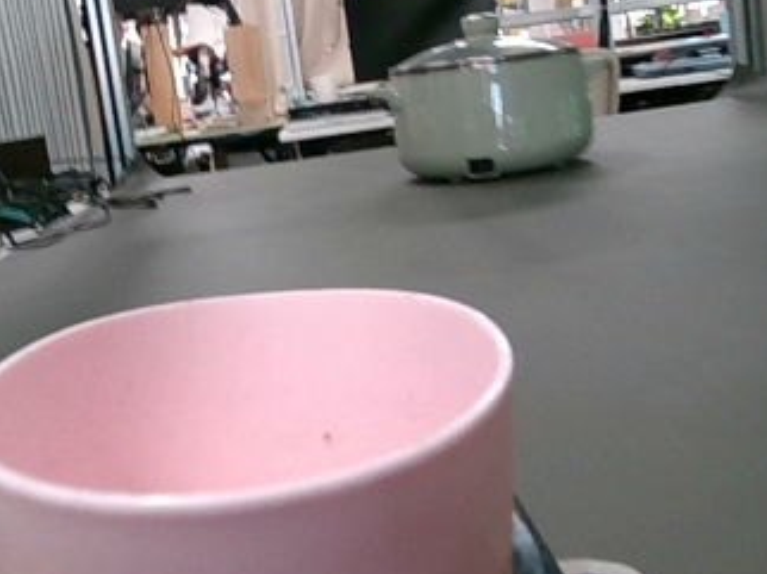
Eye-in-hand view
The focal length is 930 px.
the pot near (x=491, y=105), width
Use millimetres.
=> 238mm.
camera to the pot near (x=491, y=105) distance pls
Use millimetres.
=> 1055mm.
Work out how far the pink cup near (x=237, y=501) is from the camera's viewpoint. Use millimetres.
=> 85mm.
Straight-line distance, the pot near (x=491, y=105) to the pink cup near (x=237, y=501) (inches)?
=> 39.1in.
